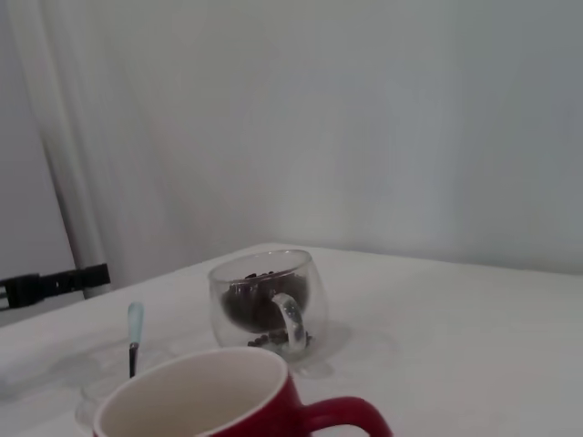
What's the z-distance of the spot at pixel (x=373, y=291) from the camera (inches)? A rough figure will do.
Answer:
22in
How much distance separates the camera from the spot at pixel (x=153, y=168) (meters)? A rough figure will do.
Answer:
1.16m
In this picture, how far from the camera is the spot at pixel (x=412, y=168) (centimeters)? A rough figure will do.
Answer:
64cm
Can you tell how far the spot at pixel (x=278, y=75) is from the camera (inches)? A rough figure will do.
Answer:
31in
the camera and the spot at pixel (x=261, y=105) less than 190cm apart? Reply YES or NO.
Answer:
YES
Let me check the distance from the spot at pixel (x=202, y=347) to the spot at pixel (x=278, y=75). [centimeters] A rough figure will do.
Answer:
43cm
